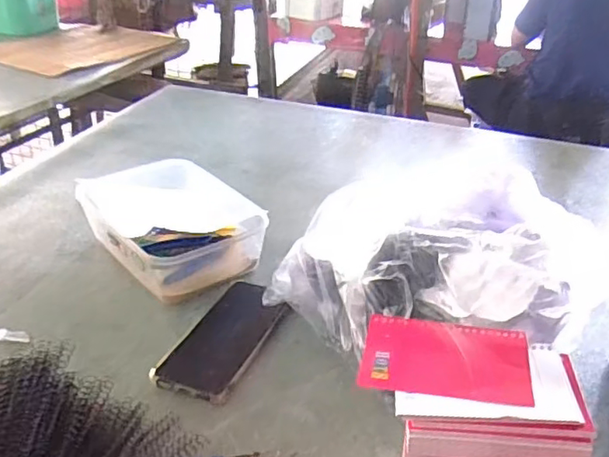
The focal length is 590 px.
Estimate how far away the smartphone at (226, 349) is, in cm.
61.2
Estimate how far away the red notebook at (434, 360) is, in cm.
46.1
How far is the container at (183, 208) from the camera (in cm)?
75.6
